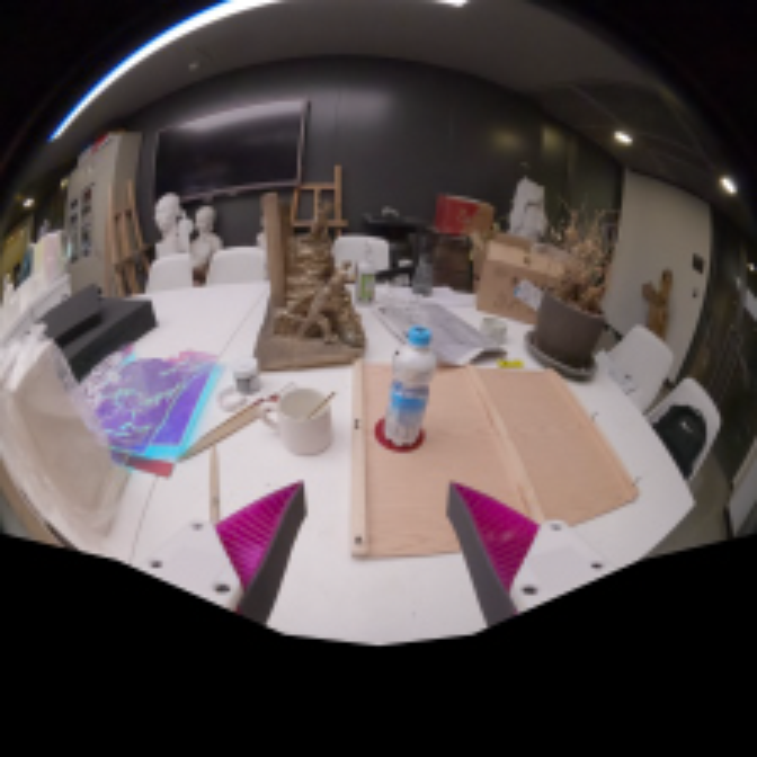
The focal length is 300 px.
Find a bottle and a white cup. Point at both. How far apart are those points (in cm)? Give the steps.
Bottle: pixel (413, 366), depth: about 40.4 cm
White cup: pixel (302, 434), depth: about 43.8 cm
Gap in the image plane: about 19.5 cm
Depth gap = 43.8 - 40.4 = 3.4 cm
Distance = sqrt(gap in the image plane^2 + depth gap^2) = sqrt(19.5^2 + 3.4^2) = 19.8 cm
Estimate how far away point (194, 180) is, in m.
1.738
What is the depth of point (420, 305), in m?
1.024
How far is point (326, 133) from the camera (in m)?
1.812
